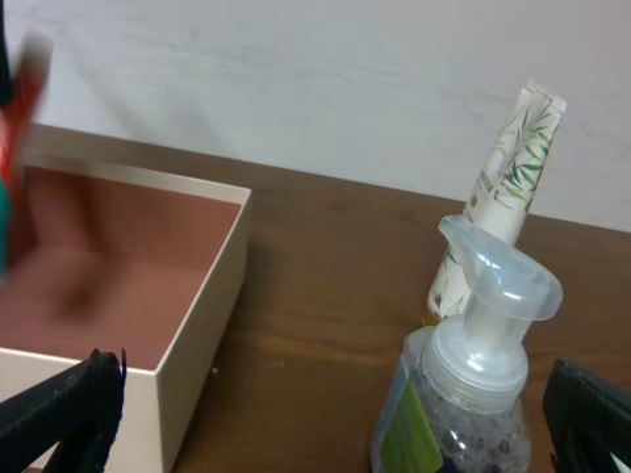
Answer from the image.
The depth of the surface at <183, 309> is 34.5 cm.
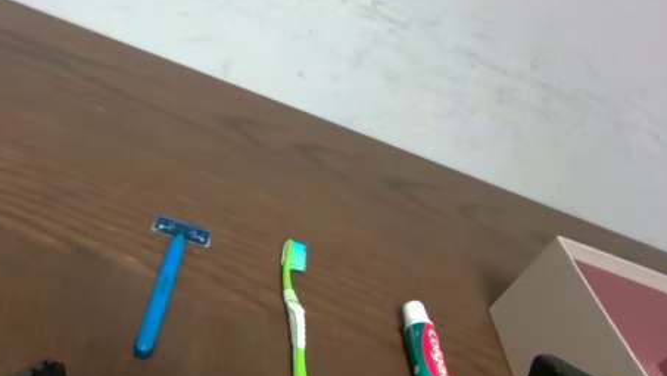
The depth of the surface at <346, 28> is 56.4 cm.
